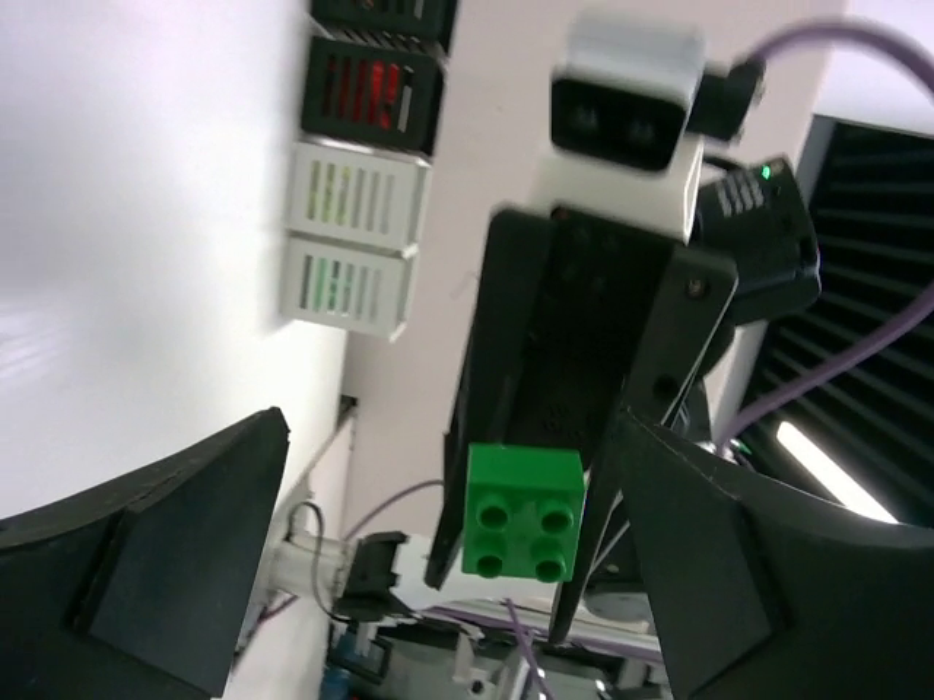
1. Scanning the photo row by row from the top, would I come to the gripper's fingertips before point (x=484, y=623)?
Yes.
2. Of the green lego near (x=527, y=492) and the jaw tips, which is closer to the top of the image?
The jaw tips are closer to the top edge than the green lego near (x=527, y=492).
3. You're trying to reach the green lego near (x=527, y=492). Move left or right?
The green lego near (x=527, y=492)? right.
